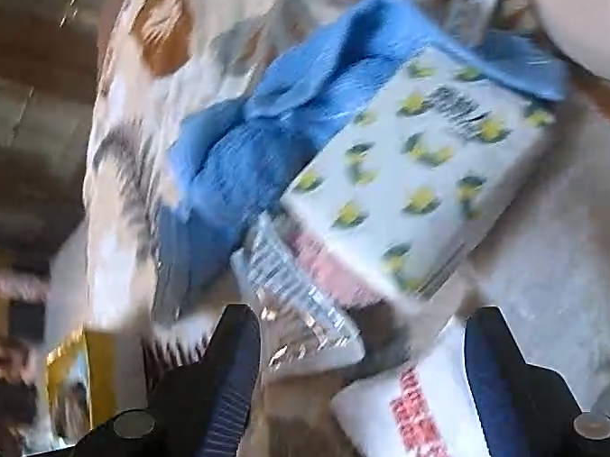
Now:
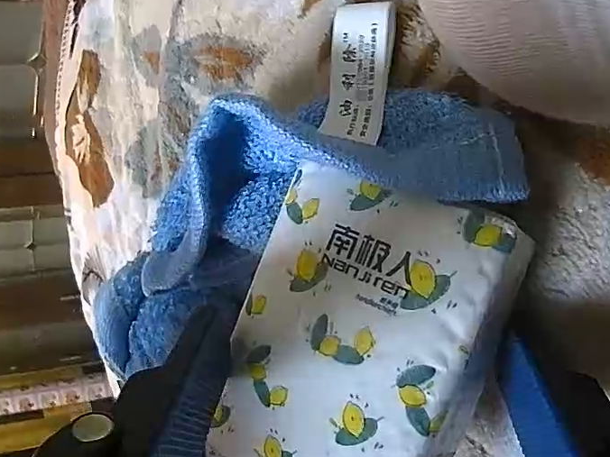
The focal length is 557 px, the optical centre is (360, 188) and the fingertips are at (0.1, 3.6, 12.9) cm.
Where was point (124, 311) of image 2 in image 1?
[215, 129]
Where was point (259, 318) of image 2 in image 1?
[367, 127]
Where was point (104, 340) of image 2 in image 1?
[173, 161]
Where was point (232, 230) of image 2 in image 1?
[338, 87]
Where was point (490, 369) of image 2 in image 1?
[509, 202]
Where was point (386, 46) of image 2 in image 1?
[493, 1]
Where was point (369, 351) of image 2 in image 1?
[445, 160]
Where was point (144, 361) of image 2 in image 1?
[217, 179]
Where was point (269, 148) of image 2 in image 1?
[396, 37]
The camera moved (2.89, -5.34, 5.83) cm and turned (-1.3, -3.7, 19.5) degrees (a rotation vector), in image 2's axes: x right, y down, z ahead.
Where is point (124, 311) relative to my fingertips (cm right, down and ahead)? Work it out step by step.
In image 1: (215, 129)
Lens distortion: large, but it mostly cancels out here
Without the rotation = (215, 129) rotated by (1.3, 3.7, -19.5) degrees = (239, 163)
Parallax in y = 163 − 311 = -148 px
Pixels from centre = 163 − 188 = -25 px
Depth = (focal length × move down − pixels from centre × move ahead) / parallax = (557 × (-5.34) − (-25) × 5.83) / (-148) = (-2974.38 − (-145.75)) / (-148) = -2828.63 / (-148) = 19.1 cm
Right of the camera ≈ -8.8 cm
Down from the camera ≈ 4.6 cm
From the fingertips = (right, down, depth) − fingertips = (-8.8, 4.6, 19.1) − (0.1, 3.6, 12.9) = (-8.9, 1.0, 6.2) cm
Is that point where the fingertips would close? no
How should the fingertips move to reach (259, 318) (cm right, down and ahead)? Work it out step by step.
In image 1: (367, 127)
Lens distortion: small
Without the rotation = (367, 127) rotated by (1.3, 3.7, -19.5) degrees = (379, 109)
Parallax in y = 109 − 318 = -209 px
Pixels from centre = 109 − 188 = -79 px
Depth = (focal length × move down − pixels from centre × move ahead) / parallax = (557 × (-5.34) − (-79) × 5.83) / (-209) = (-2974.38 − (-460.57)) / (-209) = -2513.81 / (-209) = 12.0 cm
Right of the camera = (x − centre x) × depth / focal length = (259 − 360) × 12.0 / 557 = -2.2 cm
Down from the camera = (y − centre y) × depth / focal length = (318 − 188) × 12.0 / 557 = 2.8 cm
From the fingertips = (right, down, depth) − fingertips = (-2.2, 2.8, 12.0) − (0.1, 3.6, 12.9) = (-2.3, -0.8, -0.9) cm
Is that point where the fingertips would close? maybe
